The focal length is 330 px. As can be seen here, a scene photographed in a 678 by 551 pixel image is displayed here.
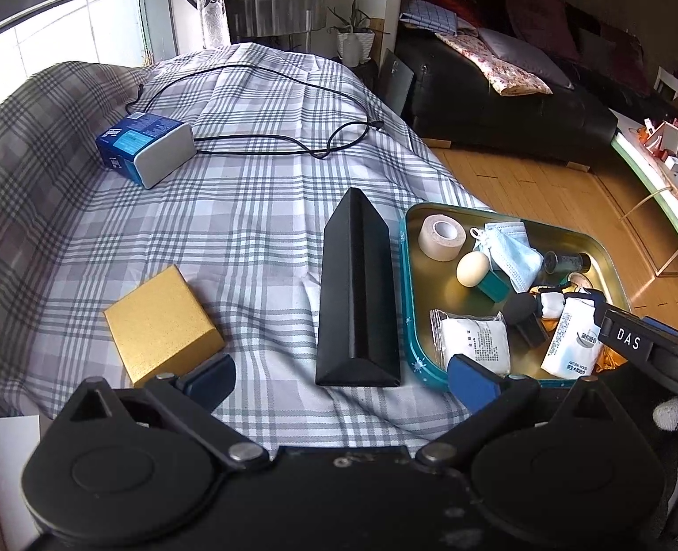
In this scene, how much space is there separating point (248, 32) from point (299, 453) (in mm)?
1068

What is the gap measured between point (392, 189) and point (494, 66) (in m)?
0.890

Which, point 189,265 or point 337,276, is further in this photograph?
point 189,265

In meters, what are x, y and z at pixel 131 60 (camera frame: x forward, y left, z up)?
(0.991, 0.900, 0.929)

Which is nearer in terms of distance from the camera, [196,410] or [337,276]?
[196,410]

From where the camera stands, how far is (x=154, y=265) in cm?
30.7

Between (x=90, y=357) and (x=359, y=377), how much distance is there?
254 mm

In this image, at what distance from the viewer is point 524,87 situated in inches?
33.84

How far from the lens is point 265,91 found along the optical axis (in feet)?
1.795

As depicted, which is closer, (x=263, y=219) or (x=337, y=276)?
(x=337, y=276)

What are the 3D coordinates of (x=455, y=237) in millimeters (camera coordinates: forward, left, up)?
(326, -120, 40)

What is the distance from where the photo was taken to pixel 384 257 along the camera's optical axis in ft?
0.944

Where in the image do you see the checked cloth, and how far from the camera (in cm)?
[247,215], 35.1 cm

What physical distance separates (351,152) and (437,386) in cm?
32.4

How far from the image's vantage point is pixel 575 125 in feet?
3.179

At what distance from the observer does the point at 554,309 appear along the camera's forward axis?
10.51 inches

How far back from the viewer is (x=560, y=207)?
100.8 centimetres

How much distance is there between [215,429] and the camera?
2.69 inches
